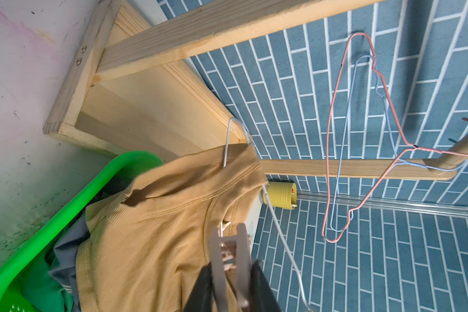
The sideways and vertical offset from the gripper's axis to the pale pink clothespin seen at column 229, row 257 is 1 millimetre to the left and 11 millimetres up.
